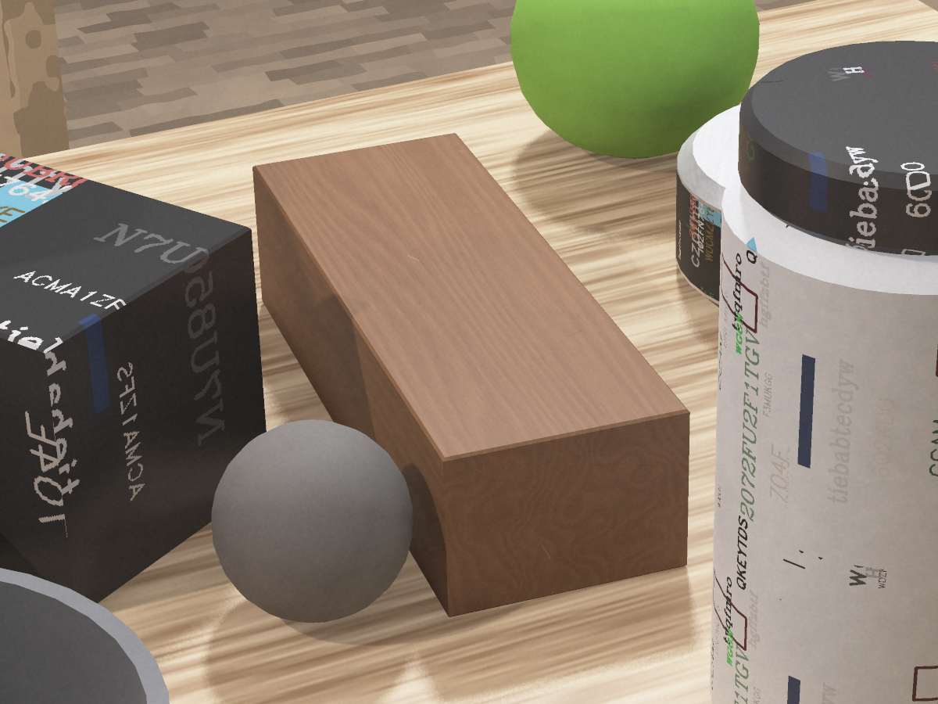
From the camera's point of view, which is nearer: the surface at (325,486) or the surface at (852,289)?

The surface at (852,289) is the nearer one.

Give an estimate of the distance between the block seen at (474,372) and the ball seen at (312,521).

I'd say 5.8 cm.

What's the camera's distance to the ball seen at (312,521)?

52.0 cm from the camera.

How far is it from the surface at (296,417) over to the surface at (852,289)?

The distance is about 22.1 cm.

